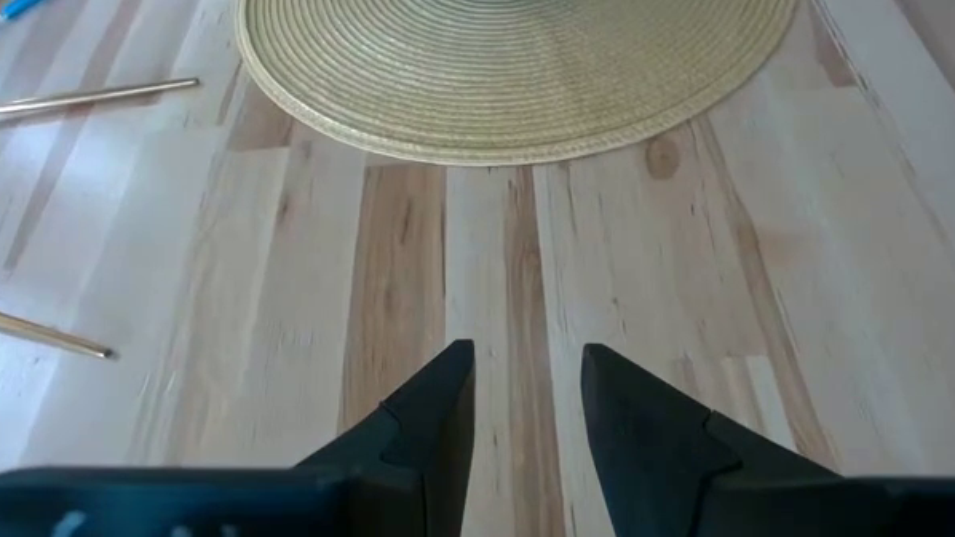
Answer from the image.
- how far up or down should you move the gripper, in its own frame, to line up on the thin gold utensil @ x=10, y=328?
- Down: 5.0 centimeters.
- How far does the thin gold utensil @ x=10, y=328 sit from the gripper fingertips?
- 27.7 centimeters.
